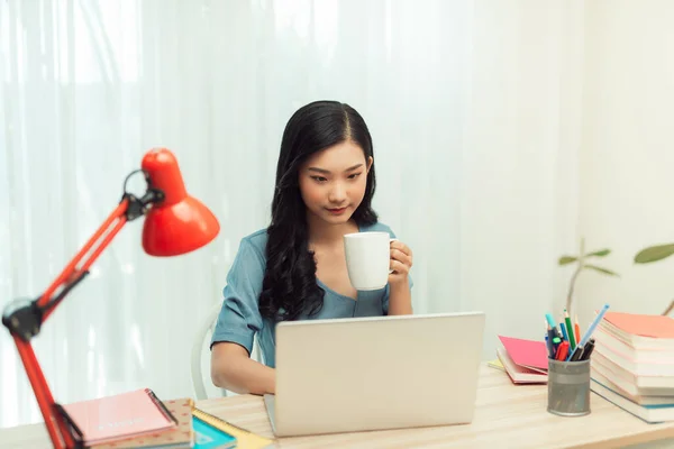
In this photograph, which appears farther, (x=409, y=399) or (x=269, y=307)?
(x=269, y=307)

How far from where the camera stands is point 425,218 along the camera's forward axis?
233cm

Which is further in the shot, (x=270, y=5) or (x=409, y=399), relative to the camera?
(x=270, y=5)

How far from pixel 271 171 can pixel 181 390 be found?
28.8 inches

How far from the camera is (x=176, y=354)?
81.0 inches

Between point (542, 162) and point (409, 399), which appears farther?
point (542, 162)

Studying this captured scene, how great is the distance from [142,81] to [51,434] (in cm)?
141

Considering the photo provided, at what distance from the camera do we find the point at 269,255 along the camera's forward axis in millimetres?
1592

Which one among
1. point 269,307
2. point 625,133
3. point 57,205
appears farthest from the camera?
point 625,133

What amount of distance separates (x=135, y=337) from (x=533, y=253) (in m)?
1.43

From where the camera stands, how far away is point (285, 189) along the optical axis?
155 centimetres

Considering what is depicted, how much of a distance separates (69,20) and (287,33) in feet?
2.07

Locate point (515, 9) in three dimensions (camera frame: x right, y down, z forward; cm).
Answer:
(63, -76, 238)

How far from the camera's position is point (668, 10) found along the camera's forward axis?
2105 mm

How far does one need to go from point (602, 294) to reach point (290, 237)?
54.9 inches

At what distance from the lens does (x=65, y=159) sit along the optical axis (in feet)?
6.20

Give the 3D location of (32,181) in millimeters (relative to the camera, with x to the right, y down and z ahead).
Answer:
(-852, -121, 1878)

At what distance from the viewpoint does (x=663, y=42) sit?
2.13 meters

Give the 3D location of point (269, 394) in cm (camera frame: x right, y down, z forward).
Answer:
(-12, 31, 122)

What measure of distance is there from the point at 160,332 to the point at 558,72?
166cm

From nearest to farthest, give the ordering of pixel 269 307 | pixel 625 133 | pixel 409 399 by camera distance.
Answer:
pixel 409 399 < pixel 269 307 < pixel 625 133

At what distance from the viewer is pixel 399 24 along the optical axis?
2.24 m

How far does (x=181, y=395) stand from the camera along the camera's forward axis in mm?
2078
